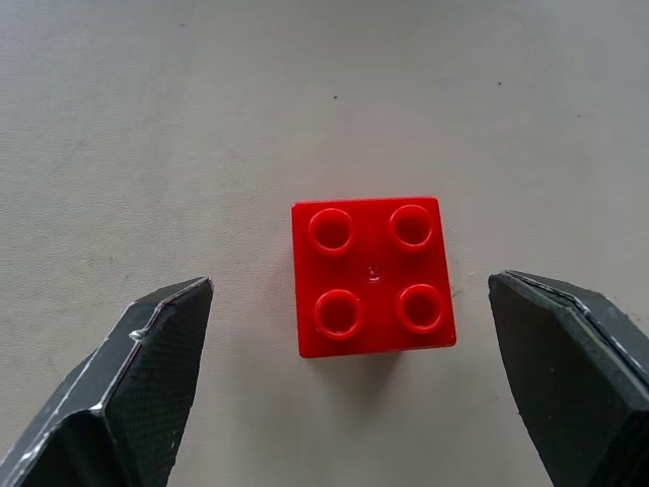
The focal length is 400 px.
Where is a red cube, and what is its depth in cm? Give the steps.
Pixel: (372, 289)
Edge pixels: (295, 280), (447, 269)
Apparent size = √((447 − 295)² + (280 − 269)²) = 152 px
Physical size ≈ 3.6 cm
Distance from the camera = focal length × physical size ÷ apparent size = 400 × 3.6 ÷ 152 = 9.5 cm
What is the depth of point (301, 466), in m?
0.106
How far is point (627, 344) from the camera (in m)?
0.062
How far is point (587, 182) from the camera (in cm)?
13.9
